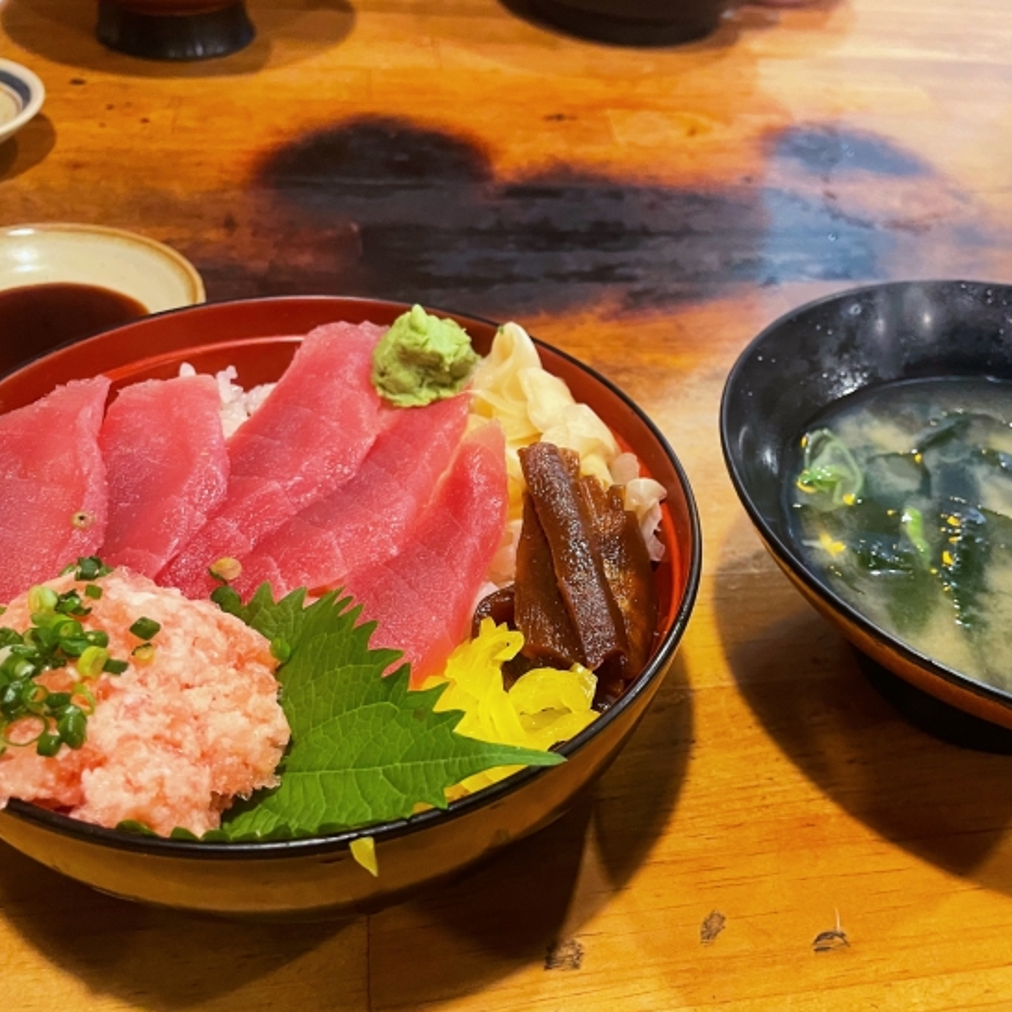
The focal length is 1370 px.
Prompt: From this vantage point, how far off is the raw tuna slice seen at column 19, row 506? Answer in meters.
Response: 0.299 m

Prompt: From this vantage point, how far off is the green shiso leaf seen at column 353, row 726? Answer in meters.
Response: 0.256 m

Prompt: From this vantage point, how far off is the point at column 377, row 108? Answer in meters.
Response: 0.567 m

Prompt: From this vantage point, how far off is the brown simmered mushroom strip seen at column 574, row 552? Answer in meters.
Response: 0.303 m

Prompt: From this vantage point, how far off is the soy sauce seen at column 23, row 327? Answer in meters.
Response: 0.406 m

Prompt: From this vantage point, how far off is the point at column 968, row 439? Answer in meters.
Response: 0.366 m

